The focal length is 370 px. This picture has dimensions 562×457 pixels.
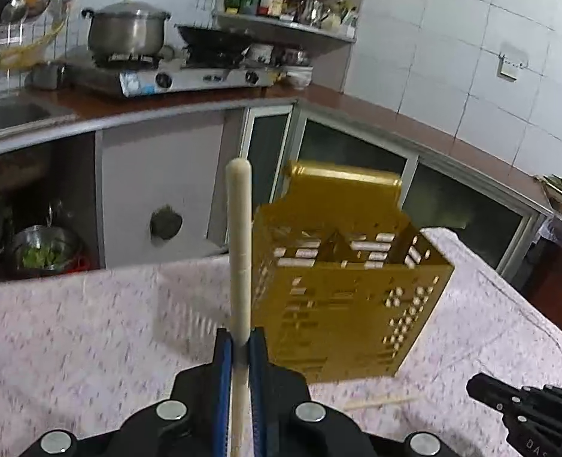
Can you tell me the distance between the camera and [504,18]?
1.324 metres

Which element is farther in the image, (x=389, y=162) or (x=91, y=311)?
(x=389, y=162)

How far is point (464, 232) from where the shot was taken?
4.351 ft

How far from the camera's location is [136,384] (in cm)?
25.8

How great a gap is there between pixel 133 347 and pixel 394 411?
238 millimetres

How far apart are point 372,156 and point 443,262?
1.181 m

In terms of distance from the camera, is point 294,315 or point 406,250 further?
point 406,250

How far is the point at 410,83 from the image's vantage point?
1722 mm

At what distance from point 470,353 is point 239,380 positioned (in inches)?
14.24

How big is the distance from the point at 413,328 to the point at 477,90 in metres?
1.696

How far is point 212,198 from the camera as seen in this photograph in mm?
1440

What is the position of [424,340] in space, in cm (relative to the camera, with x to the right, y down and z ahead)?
(16.4, 12.2, 38.0)

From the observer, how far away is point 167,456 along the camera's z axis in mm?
60

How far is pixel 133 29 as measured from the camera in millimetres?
922

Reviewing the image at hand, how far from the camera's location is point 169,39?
4.806 ft

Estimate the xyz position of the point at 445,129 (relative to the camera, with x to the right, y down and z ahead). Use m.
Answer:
(0.843, -0.506, 1.703)

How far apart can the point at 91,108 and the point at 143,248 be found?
0.538 metres

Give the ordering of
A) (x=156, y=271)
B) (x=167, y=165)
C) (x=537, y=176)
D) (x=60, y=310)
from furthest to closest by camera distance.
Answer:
(x=537, y=176), (x=167, y=165), (x=156, y=271), (x=60, y=310)

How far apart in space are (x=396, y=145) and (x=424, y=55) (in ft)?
2.324

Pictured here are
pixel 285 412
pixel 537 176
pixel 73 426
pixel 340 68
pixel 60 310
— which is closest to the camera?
pixel 285 412

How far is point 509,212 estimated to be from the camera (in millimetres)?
1166

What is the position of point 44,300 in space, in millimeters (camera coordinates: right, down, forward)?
(-228, 68, 301)

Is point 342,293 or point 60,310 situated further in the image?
point 60,310
